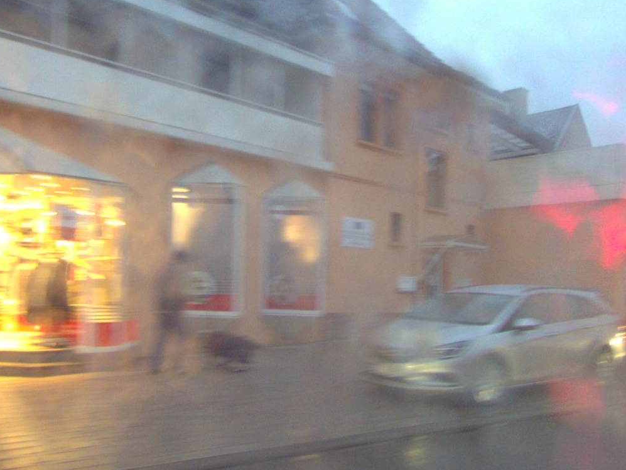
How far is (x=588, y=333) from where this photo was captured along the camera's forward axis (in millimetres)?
9532

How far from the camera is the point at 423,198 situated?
21698 mm

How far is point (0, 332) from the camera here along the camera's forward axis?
10561mm

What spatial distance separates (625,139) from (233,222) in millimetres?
12201

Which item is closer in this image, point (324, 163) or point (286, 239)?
point (286, 239)

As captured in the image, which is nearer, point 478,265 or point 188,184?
point 188,184

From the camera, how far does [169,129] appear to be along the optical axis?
11235 millimetres

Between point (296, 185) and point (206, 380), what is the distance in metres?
5.96

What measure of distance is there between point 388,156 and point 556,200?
18.1ft

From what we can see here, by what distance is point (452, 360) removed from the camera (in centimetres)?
778

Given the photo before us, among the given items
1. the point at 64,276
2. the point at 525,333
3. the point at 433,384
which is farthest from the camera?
the point at 64,276

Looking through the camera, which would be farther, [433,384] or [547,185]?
[547,185]

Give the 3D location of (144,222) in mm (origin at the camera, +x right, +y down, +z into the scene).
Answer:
(-3085, -231, 11018)

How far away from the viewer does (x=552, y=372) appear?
9126 mm

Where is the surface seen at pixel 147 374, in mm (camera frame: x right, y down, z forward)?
(-2470, 1986, 8889)

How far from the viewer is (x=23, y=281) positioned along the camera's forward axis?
29.8 feet

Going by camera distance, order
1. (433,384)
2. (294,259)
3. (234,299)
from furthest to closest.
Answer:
(294,259) → (234,299) → (433,384)

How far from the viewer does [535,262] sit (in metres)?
19.4

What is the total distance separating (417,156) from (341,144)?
340 cm

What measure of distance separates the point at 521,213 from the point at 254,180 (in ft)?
32.6

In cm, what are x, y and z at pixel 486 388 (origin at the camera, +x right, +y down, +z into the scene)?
(214, 185, 807)

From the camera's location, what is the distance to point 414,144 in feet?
58.5

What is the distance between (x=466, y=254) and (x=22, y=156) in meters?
14.6
